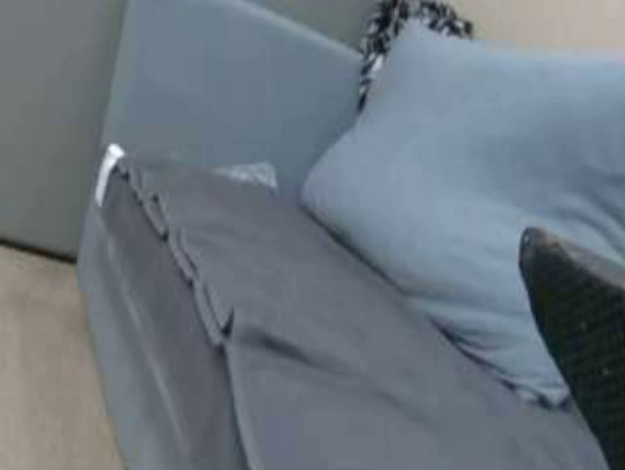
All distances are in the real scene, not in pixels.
* **the spot at pixel (353,351)–the spot at pixel (178,114) distance:** 76.9 centimetres.
* **depth at the spot at pixel (544,287):** 12.3 centimetres.
* **proximity winner the spot at pixel (585,203) vs the spot at pixel (353,351):** The spot at pixel (353,351).
* **the spot at pixel (510,106) camera distance:** 103.5 centimetres.
* **the spot at pixel (92,211) camera range:** 135.2 centimetres.
* **viewer distance to the spot at pixel (178,114):** 132.2 centimetres.
* **direct distance the spot at pixel (585,203)–the spot at pixel (510,106):** 17.3 centimetres.
* **the spot at pixel (187,50) z-depth:** 130.9 centimetres.
